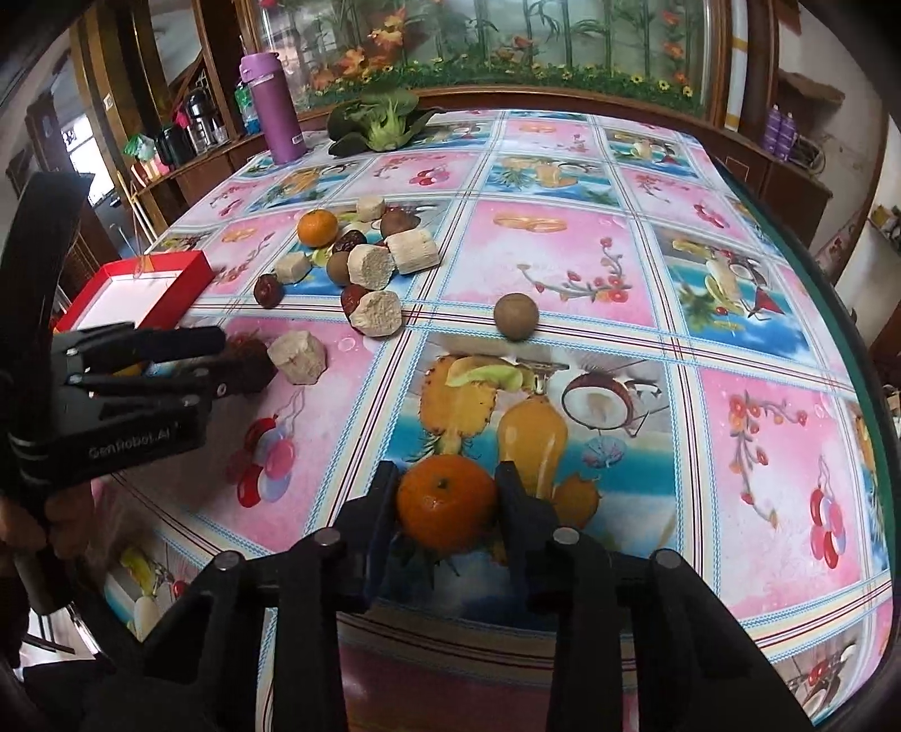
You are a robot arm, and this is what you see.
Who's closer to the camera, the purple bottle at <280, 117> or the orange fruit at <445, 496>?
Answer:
The orange fruit.
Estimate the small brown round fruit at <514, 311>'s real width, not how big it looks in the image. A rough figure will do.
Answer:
Roughly 2 cm.
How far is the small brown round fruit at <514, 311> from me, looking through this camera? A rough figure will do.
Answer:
Roughly 16 cm.
